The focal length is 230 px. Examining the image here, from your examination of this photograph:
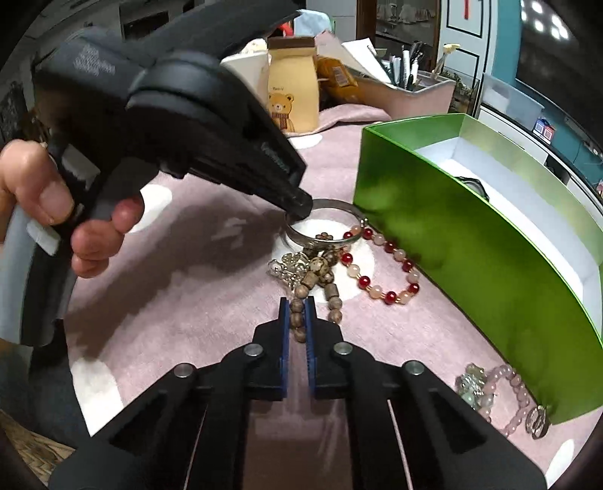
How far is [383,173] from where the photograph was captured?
0.140 metres

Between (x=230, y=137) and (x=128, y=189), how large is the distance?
54mm

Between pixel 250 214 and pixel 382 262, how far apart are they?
112mm

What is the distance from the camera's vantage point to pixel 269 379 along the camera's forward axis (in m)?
0.069

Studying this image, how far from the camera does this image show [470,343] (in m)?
0.111

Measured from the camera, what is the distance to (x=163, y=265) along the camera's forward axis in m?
0.158

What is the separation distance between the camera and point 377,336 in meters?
0.122

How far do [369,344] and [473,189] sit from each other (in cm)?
18.1

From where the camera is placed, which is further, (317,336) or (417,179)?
(417,179)

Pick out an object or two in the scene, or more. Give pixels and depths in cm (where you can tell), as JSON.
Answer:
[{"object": "bangle", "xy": [324, 226]}, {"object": "wooden bead strand", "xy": [301, 302]}, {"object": "green box", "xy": [452, 233], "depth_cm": 11.3}, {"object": "red bead bracelet", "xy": [381, 264]}]

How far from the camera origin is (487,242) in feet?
0.303

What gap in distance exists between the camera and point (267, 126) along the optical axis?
0.245 ft

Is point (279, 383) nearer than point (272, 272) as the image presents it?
Yes

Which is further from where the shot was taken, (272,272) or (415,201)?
(272,272)

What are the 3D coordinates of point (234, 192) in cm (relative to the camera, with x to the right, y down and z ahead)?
(-6.0, -5.0, 21.1)

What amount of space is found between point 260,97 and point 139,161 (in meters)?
0.289

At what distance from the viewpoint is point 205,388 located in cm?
6.4

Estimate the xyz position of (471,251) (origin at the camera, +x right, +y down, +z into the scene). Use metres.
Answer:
(0.098, 0.004, 0.104)
